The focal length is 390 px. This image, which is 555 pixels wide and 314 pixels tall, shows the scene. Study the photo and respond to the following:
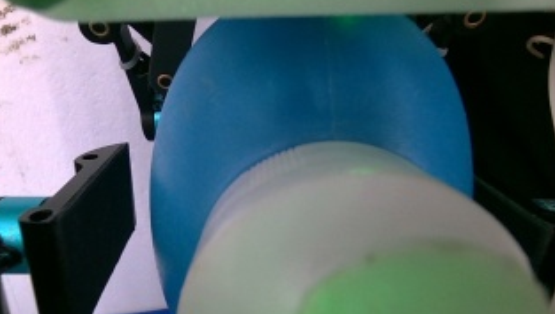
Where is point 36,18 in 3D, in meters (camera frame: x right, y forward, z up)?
(-0.154, 0.231, 0.089)

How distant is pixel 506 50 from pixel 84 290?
38.1cm

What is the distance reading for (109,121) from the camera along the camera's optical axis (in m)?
0.248

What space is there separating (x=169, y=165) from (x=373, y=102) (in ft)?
0.162

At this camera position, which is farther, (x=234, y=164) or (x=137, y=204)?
(x=137, y=204)

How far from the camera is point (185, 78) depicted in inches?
3.62

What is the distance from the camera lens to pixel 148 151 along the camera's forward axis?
255mm

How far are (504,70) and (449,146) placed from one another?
314 mm

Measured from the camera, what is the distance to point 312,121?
0.085m

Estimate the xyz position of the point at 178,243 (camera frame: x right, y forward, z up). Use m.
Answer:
(-0.023, 0.089, -0.020)

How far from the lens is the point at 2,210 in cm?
8.9

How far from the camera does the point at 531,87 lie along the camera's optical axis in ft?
1.186

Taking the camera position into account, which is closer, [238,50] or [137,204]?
[238,50]

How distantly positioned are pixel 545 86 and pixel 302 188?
1.255 feet

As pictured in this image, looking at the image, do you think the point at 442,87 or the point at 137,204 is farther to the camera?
the point at 137,204

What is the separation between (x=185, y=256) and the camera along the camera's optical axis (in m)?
0.088

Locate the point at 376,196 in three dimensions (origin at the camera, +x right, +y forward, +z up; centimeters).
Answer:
(1.6, 6.4, -0.6)

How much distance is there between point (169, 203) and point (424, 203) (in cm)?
5.6

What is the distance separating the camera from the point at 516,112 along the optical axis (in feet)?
1.196

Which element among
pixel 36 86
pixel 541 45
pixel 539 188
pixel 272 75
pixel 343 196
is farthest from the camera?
pixel 539 188

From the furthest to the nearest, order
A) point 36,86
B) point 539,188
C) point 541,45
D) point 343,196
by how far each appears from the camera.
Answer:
point 539,188, point 541,45, point 36,86, point 343,196

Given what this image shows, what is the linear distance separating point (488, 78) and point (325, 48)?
327 mm

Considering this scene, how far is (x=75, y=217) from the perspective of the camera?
8.7 cm
